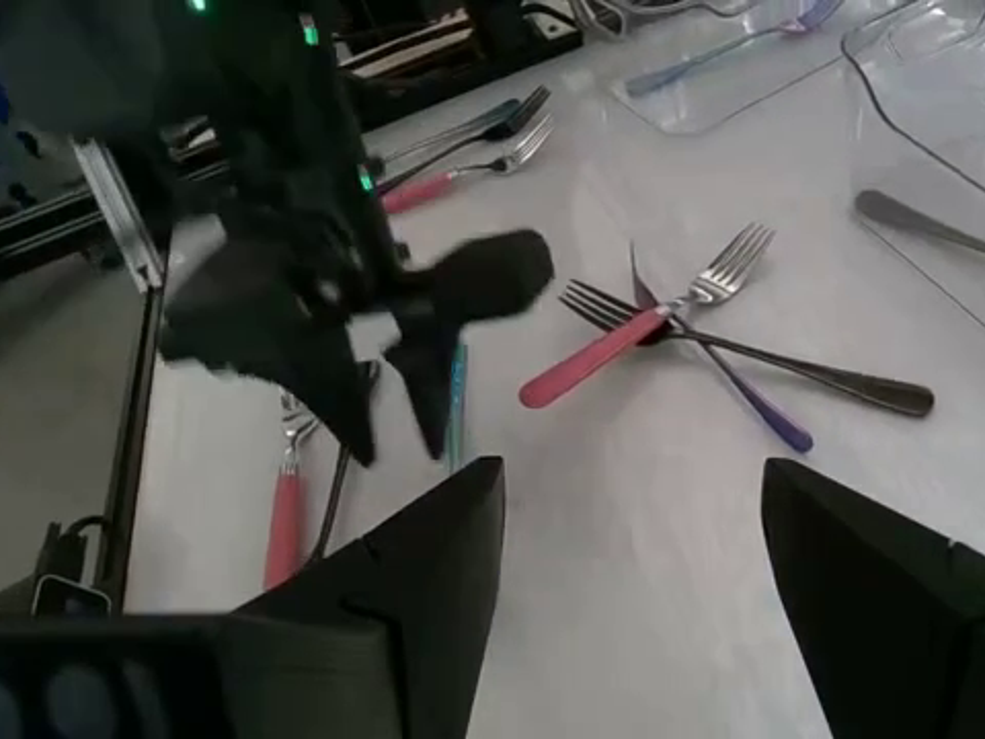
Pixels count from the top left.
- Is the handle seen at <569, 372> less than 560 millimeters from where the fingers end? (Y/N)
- Y.
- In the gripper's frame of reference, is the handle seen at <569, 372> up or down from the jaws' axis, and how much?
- Down: 73 millimeters.
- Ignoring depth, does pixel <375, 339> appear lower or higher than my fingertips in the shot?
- Higher.
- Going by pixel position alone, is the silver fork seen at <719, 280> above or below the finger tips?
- Above.
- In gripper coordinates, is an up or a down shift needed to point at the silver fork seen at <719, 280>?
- Down.
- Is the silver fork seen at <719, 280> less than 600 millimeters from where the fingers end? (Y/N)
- Y.
